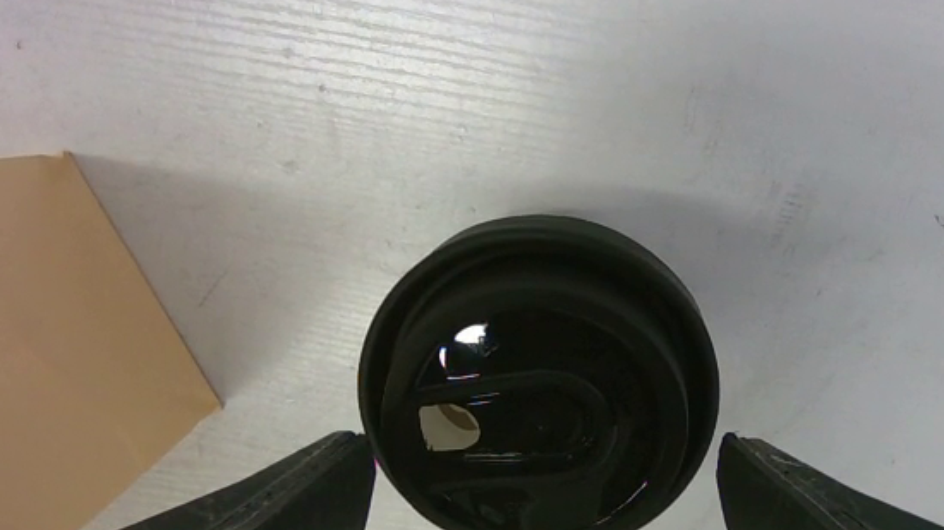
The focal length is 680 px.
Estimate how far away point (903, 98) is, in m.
0.227
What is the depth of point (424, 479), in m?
0.164
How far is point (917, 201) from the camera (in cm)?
23.9
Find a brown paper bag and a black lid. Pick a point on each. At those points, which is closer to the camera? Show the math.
Brown paper bag: pixel (105, 388), depth ≈ 22.2 cm
Black lid: pixel (539, 366), depth ≈ 15.5 cm
Depths: 15.5 < 22.2
Answer: black lid
